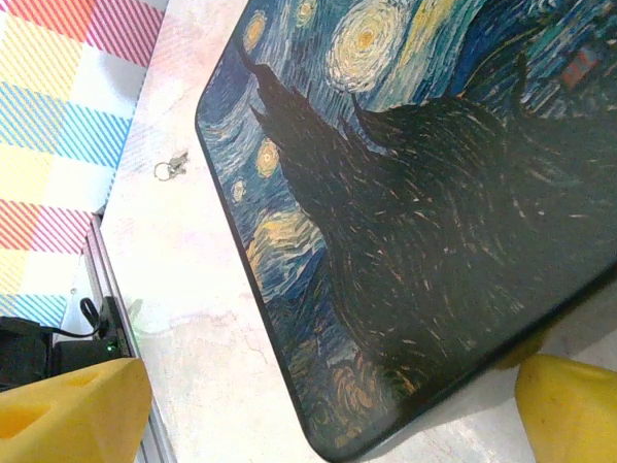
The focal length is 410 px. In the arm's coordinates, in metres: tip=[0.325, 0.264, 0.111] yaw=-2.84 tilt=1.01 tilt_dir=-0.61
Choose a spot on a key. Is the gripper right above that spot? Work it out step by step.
Key: at (170, 166)
Spot straight below the gripper: (367, 374)
Error right in the image ≈ -0.350 m
Error up in the image ≈ 0.198 m
Image right, in the arm's axes = (cos(yaw), sin(yaw)) = (cos(-2.84), sin(-2.84)) = (-0.955, -0.297)
Image up, in the arm's axes = (-sin(yaw), cos(yaw)) = (0.297, -0.955)
Move = error right × image right + error up × image up = -0.350 × (-0.955, -0.297) + 0.198 × (0.297, -0.955) = (0.393, -0.085) m
Target = tip + move = (0.325, 0.264) + (0.393, -0.085) = (0.718, 0.179) m
Length of the move = √(0.393² + (-0.085)²) = 0.402 m
Lined up (within 0.02 m)? 0.402 ≥ 0.02, so no
